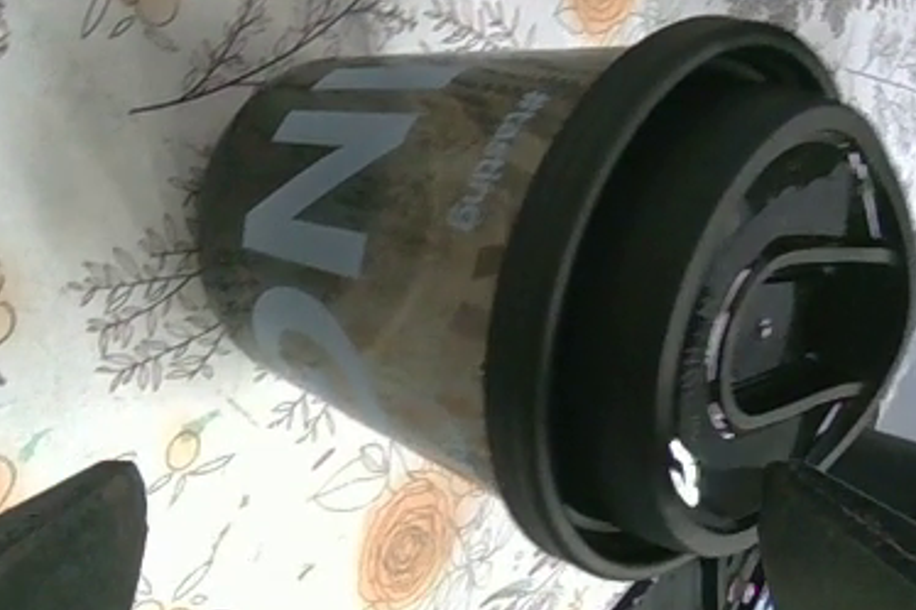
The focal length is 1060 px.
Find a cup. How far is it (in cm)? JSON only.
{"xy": [554, 251], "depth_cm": 14.0}
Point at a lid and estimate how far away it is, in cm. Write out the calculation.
Location: (735, 324)
Edge pixels: (624, 529), (837, 104)
Apparent size = √((837 − 624)² + (529 − 104)²) = 475 px
True size ≈ 6.9 cm
Distance = focal length × true size ÷ apparent size = 1060 × 6.9 ÷ 475 = 15.4 cm
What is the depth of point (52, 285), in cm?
18.4
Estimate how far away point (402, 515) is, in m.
0.28
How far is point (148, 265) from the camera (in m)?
0.20
